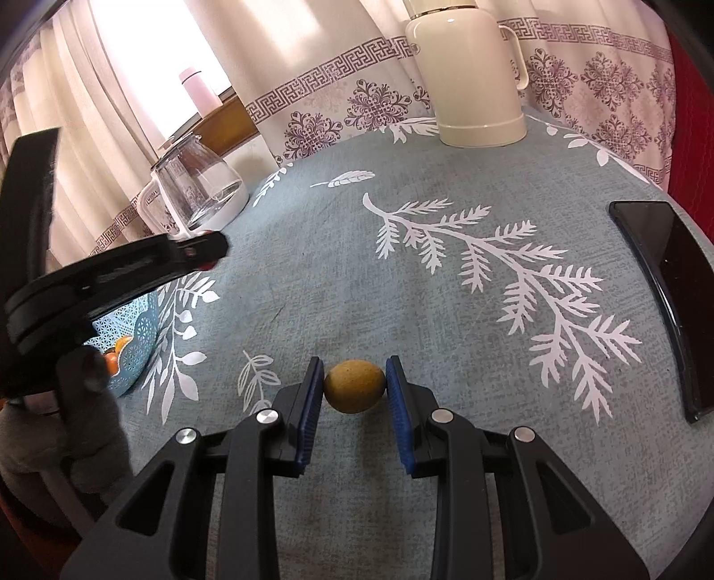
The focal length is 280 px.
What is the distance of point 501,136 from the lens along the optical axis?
25.5 cm

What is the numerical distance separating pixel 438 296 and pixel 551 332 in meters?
0.07

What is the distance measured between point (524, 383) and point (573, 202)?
0.16 meters

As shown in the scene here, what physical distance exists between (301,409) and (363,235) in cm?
17.6

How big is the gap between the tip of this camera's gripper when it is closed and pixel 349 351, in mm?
31

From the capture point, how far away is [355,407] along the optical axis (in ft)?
0.37

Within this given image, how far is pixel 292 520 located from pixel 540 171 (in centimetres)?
32.4

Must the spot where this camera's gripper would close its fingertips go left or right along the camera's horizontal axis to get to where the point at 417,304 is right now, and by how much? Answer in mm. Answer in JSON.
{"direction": "right", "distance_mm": 36}

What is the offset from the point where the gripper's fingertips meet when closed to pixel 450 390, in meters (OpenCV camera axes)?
(0.043, 0.009, -0.011)

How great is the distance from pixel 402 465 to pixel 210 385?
0.16 meters

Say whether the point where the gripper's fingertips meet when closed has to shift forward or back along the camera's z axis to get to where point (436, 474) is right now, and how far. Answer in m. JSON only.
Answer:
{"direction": "back", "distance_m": 0.066}

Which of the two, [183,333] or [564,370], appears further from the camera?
[183,333]

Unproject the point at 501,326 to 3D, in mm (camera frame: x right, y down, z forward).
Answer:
(76, 17, 128)

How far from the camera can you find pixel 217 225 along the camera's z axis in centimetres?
45.0

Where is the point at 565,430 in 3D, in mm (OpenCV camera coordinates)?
(90, 58, 80)

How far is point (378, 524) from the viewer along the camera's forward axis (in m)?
0.09

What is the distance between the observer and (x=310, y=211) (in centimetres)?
30.4

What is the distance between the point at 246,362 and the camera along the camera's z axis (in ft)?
0.62

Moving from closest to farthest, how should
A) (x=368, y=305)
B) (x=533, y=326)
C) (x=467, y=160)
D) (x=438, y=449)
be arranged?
(x=438, y=449), (x=533, y=326), (x=368, y=305), (x=467, y=160)

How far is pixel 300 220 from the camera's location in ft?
0.98

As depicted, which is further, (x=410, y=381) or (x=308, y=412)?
(x=410, y=381)

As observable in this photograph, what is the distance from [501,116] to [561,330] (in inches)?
10.77

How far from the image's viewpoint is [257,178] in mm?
635

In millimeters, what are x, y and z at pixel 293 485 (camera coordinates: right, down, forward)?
(-31, 98, 113)

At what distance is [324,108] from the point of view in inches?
18.95

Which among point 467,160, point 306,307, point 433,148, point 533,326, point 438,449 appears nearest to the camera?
point 438,449

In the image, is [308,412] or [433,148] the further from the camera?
[433,148]
